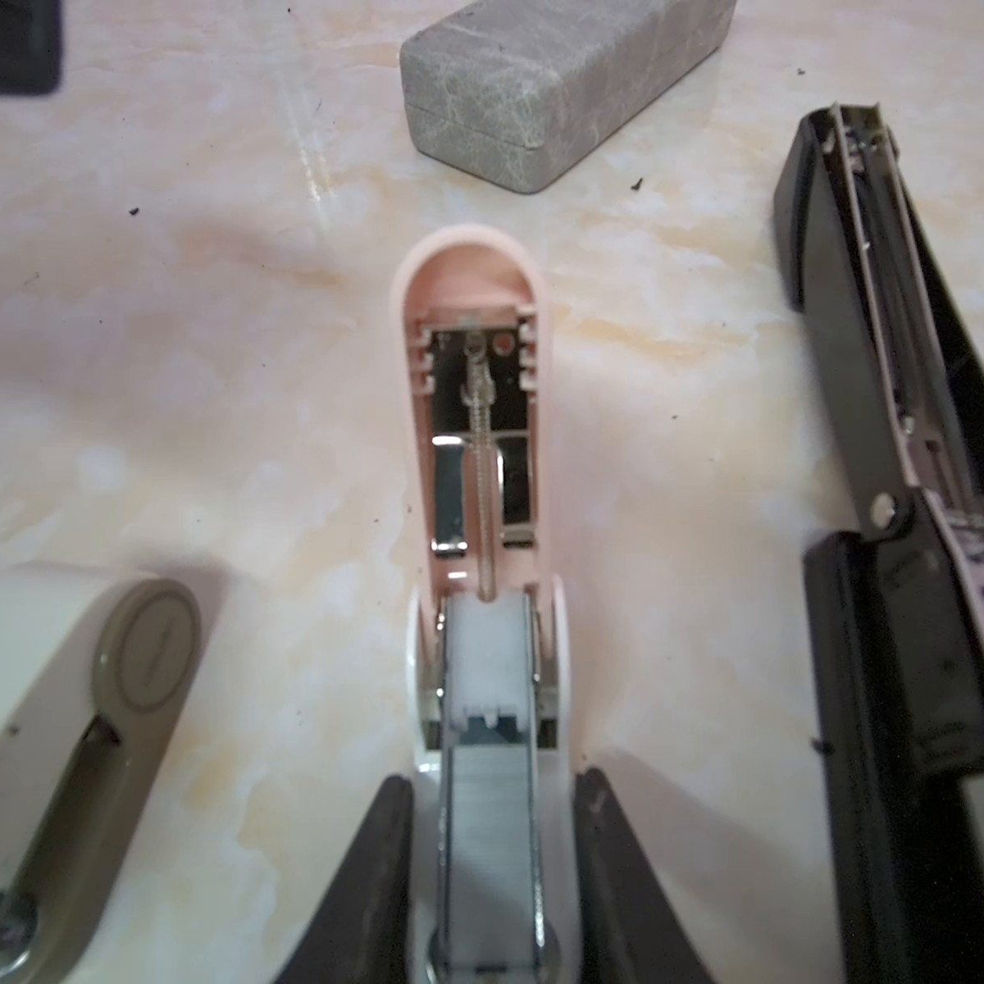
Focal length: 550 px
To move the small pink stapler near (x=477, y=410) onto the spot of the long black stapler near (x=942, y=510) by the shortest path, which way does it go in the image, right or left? Right
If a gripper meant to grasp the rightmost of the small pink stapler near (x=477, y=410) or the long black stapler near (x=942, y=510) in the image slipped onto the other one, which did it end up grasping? The small pink stapler
